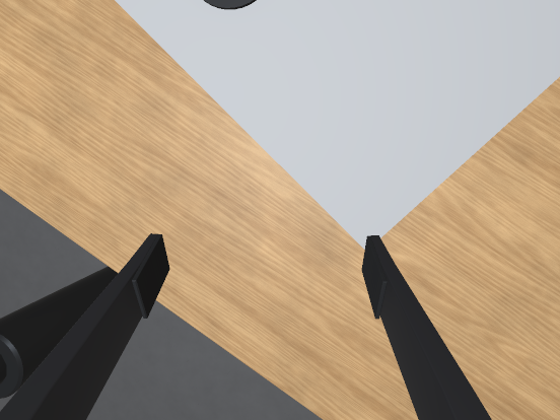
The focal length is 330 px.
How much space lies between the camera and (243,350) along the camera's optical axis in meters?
0.373

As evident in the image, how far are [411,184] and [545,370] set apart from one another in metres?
0.227

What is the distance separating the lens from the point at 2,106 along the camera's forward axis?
375 mm

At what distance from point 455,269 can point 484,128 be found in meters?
0.137

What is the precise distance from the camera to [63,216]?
385 mm

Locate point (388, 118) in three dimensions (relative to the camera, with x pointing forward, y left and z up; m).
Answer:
(0.304, -0.103, 0.088)

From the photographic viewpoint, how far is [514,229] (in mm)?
302

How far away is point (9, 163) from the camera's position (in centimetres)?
38.6

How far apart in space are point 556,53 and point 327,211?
0.244m

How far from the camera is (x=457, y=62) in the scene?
0.938 feet

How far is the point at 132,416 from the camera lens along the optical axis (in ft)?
4.035

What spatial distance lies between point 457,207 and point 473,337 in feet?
0.437

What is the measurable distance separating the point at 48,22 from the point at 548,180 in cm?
52.3

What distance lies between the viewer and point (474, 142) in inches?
11.60

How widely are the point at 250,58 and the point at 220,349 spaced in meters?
1.025

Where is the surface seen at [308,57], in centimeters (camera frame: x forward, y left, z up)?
(30.8, -2.8, 14.7)

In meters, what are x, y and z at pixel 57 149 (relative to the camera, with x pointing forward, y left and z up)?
(0.372, 0.247, 0.068)

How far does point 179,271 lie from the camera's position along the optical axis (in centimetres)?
37.1
